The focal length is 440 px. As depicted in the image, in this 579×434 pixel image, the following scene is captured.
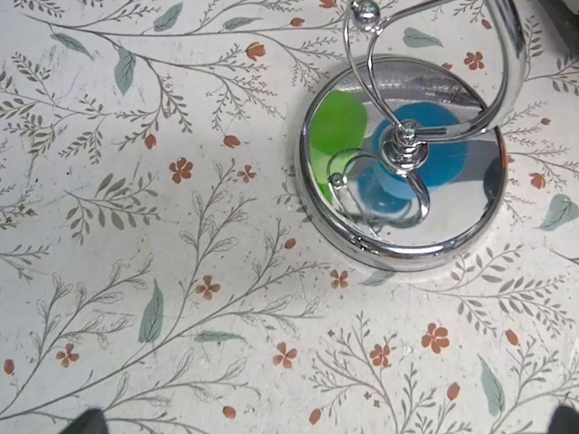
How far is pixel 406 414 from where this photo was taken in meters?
0.262

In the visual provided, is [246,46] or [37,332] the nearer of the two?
[37,332]

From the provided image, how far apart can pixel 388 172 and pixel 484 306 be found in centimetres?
10.1

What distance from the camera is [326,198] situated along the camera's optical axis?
282 millimetres

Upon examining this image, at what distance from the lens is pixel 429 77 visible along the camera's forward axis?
0.302 m

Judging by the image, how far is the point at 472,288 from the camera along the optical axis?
0.281 metres

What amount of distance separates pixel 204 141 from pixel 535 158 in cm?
23.9

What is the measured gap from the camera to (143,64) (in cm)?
33.9

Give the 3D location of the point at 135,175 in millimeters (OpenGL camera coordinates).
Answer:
(-104, 28, -314)

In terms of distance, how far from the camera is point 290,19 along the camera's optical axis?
34.7 cm

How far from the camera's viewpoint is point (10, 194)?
0.313 m

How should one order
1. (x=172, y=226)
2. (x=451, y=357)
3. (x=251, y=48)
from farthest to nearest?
1. (x=251, y=48)
2. (x=172, y=226)
3. (x=451, y=357)

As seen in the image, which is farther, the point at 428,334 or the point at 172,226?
the point at 172,226

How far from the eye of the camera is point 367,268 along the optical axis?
0.944 ft

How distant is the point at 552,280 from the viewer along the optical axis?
0.279 m

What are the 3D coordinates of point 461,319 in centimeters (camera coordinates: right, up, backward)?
(11.0, -6.0, -27.6)

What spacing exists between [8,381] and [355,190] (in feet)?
0.755

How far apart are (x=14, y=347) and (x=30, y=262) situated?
4.8 cm

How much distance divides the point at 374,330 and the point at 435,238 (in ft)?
0.216

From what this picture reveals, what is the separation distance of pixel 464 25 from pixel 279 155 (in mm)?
184

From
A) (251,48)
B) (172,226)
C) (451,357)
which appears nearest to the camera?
(451,357)

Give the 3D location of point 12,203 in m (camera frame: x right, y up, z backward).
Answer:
(-0.183, 0.010, -0.311)

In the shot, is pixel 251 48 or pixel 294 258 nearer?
pixel 294 258
